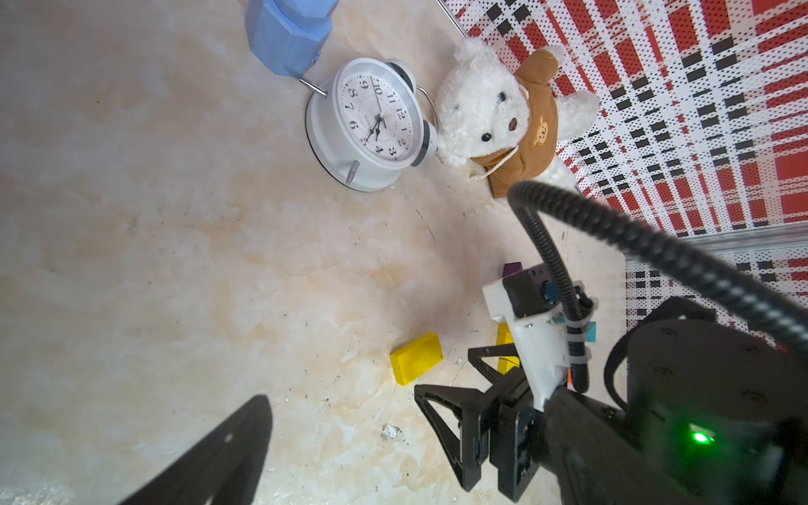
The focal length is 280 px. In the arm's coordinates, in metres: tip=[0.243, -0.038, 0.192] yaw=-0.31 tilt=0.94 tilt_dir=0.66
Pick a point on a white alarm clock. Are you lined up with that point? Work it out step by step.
White alarm clock: at (371, 123)
Spot straight below the gripper: (273, 363)
Error right in the picture: about 0.053 m
Error up in the picture: about 0.206 m
Picture right, in the arm's axes = (cos(yaw), sin(yaw)) = (cos(-0.31), sin(-0.31)) = (0.952, -0.305)
Picture up, in the arm's axes = (-sin(yaw), cos(yaw)) = (0.305, 0.952)
Move = error right * picture right + error up * picture up = 0.053 * (0.952, -0.305) + 0.206 * (0.305, 0.952) = (0.113, 0.180) m
New position = tip + move = (0.243, -0.038) + (0.113, 0.180) = (0.356, 0.142) m
Distance to move = sqrt(0.113^2 + 0.180^2) = 0.213 m
Lined up (within 0.02 m)? 0.213 >= 0.02, so no
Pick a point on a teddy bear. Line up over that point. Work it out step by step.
Teddy bear: at (494, 113)
Spot straight below the gripper: (273, 363)
Error right in the picture: about 0.195 m
Error up in the picture: about 0.260 m
Picture right, in the arm's axes = (cos(yaw), sin(yaw)) = (cos(-0.31), sin(-0.31)) = (0.952, -0.305)
Picture up, in the arm's axes = (-sin(yaw), cos(yaw)) = (0.305, 0.952)
Move = error right * picture right + error up * picture up = 0.195 * (0.952, -0.305) + 0.260 * (0.305, 0.952) = (0.265, 0.188) m
New position = tip + move = (0.243, -0.038) + (0.265, 0.188) = (0.508, 0.150) m
Distance to move = sqrt(0.265^2 + 0.188^2) = 0.325 m
Lined up before moving (within 0.02 m)? 0.325 >= 0.02, so no
